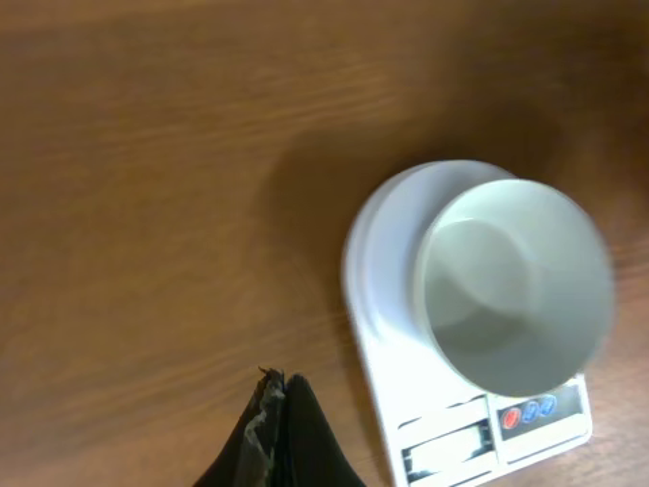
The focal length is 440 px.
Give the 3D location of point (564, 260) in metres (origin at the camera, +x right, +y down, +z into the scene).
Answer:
(0.147, 0.010, 0.280)

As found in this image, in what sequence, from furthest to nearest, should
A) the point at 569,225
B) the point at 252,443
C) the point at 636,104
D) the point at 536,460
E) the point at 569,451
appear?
the point at 636,104 > the point at 569,451 > the point at 536,460 > the point at 569,225 > the point at 252,443

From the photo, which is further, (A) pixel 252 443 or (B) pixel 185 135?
(B) pixel 185 135

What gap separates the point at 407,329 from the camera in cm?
27.0

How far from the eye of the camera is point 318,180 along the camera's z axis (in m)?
0.32

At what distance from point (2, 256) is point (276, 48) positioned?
23.2cm

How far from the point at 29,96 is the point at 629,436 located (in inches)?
19.89

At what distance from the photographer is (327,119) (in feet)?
1.05

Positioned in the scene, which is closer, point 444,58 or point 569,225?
point 569,225

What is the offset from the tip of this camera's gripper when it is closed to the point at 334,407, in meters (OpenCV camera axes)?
(0.014, 0.079, 0.209)

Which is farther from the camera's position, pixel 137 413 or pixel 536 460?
pixel 536 460

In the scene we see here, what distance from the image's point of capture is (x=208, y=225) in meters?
0.29

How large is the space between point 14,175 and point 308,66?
0.21m

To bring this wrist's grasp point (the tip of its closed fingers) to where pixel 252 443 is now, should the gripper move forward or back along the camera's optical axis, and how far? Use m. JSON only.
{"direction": "back", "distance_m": 0.032}

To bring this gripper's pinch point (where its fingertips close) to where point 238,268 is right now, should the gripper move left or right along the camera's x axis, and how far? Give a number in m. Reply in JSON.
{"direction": "left", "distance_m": 0.051}

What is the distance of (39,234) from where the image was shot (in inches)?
10.53

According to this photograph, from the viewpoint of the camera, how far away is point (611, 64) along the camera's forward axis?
38.6 cm

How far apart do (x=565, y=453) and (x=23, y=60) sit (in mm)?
479

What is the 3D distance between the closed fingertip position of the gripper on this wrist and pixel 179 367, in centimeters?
21.1

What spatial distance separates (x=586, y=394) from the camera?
327 millimetres

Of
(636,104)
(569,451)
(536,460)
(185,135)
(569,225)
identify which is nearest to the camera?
(569,225)

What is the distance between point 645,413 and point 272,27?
41.5 cm

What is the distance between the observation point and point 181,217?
11.40 inches

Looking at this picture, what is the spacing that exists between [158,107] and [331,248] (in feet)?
0.51

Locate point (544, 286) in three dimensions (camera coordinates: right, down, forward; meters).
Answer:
(0.141, 0.027, 0.292)

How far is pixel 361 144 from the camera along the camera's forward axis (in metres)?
0.33

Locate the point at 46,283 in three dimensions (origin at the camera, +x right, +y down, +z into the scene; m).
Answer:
(-0.177, 0.025, 0.266)
